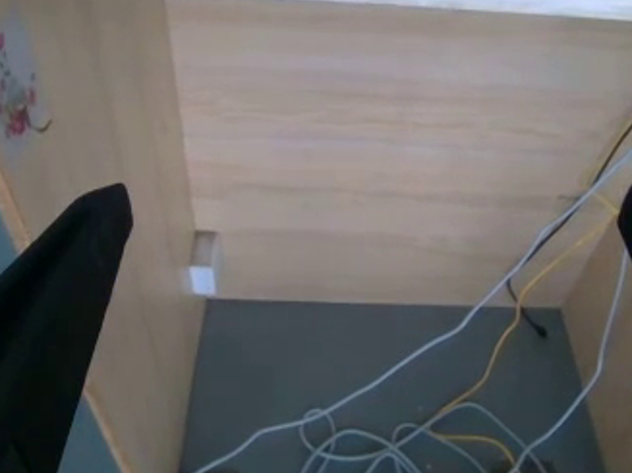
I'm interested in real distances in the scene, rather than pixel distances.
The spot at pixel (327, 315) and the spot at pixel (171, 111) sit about 575 millimetres from each other.
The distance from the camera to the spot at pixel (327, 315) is 1327 millimetres.
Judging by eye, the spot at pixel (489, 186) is 1102 millimetres from the camera.
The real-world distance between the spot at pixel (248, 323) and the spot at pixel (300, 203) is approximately 314 millimetres.
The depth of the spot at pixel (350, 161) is 1060 millimetres.
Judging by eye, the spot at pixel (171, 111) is 924 millimetres from the camera.
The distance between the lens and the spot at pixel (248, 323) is 1312 millimetres.
